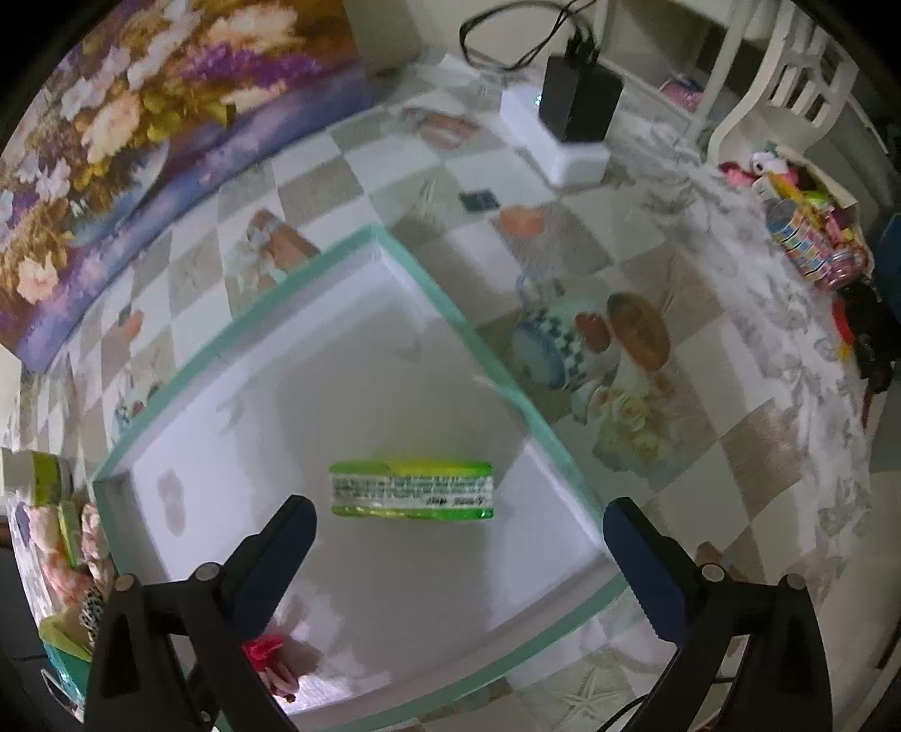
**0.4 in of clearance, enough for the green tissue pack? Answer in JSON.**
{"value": false}

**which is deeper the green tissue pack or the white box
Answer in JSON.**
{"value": "white box"}

